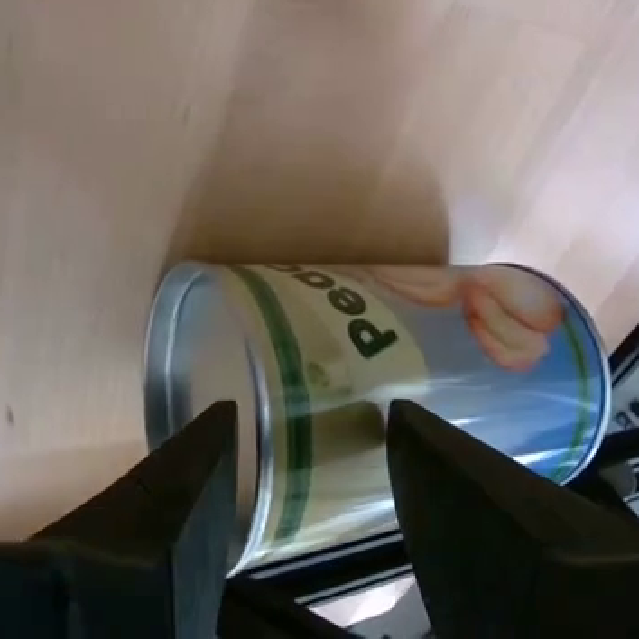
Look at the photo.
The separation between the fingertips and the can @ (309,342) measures 0.6 inches.
